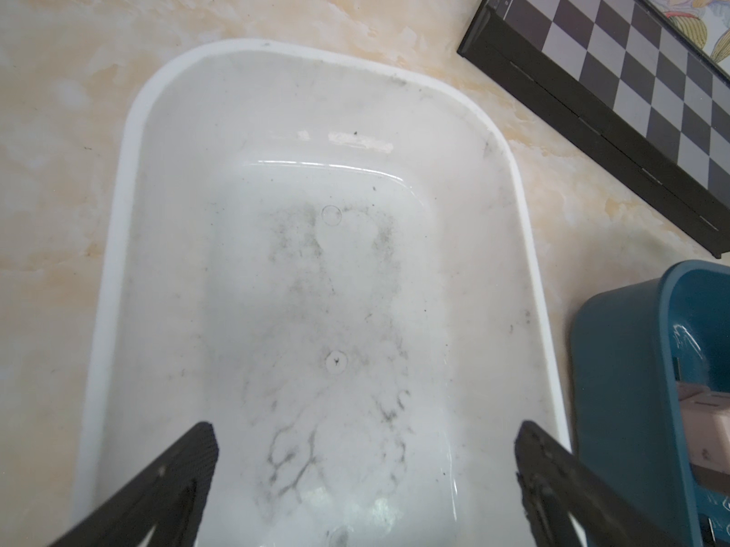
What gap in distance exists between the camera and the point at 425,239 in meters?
0.200

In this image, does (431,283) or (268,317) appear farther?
(431,283)

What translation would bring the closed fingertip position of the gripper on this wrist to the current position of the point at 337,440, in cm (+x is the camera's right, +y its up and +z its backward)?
(-1.5, -3.2, -6.4)

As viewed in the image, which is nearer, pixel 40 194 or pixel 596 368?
pixel 40 194

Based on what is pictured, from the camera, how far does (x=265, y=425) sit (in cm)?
15.2

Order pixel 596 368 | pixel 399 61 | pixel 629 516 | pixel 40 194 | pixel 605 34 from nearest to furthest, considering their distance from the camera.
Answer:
pixel 629 516 → pixel 40 194 → pixel 596 368 → pixel 399 61 → pixel 605 34

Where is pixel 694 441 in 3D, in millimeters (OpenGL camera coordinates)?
(193, -92, -179)

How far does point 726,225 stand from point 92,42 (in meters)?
0.478

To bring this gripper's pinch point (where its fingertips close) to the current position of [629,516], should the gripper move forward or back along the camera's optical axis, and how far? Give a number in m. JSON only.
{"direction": "back", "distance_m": 0.034}

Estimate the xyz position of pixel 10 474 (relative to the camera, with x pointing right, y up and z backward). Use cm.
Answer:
(-13.9, -7.4, -12.3)

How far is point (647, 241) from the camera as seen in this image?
0.878 ft

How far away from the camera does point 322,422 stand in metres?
0.160

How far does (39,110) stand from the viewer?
15.1cm

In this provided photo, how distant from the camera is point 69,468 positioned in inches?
5.06

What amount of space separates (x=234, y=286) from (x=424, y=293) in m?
0.109

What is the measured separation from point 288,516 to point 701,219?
387 mm

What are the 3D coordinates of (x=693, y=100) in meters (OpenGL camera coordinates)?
(0.296, 0.146, -0.269)

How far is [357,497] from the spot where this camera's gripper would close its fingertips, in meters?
0.084

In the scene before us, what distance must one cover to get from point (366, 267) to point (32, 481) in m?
0.167

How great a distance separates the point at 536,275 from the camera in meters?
0.138

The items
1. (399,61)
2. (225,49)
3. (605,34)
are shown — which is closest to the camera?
(225,49)

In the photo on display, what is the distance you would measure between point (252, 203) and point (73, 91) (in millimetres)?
102

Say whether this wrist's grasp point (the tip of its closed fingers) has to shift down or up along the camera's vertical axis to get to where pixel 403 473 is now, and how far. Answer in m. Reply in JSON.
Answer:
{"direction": "down", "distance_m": 0.052}

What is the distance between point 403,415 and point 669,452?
0.124 metres

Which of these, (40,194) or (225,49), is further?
(40,194)

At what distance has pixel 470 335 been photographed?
0.175 meters

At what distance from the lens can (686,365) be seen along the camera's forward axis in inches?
9.52
